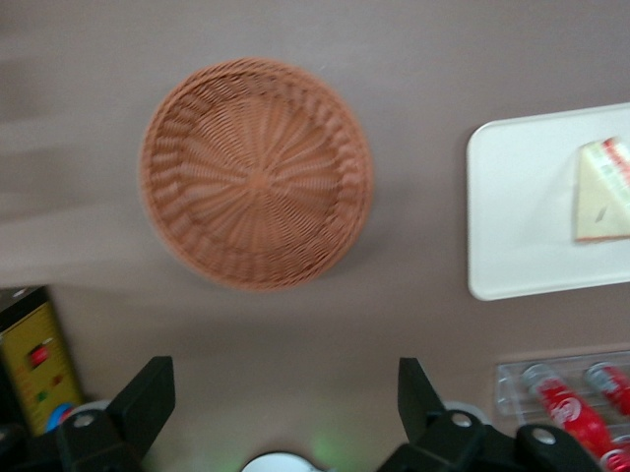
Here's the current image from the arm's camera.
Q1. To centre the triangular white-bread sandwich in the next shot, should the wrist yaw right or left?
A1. right

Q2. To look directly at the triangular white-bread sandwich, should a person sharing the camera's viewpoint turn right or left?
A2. right

